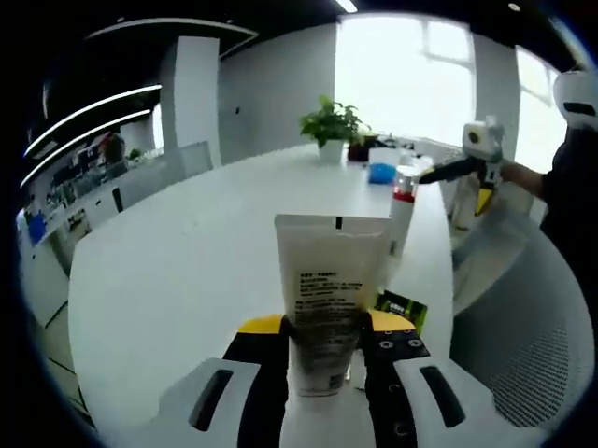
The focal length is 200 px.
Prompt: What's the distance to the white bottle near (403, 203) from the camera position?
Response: 29.1 cm

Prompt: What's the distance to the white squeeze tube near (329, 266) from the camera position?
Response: 8.5 cm

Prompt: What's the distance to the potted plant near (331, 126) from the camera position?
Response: 92.0 cm

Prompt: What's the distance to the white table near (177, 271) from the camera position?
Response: 30.6 cm

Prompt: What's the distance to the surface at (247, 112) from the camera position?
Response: 249.2 cm

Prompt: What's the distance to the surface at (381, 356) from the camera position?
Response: 6.4 cm

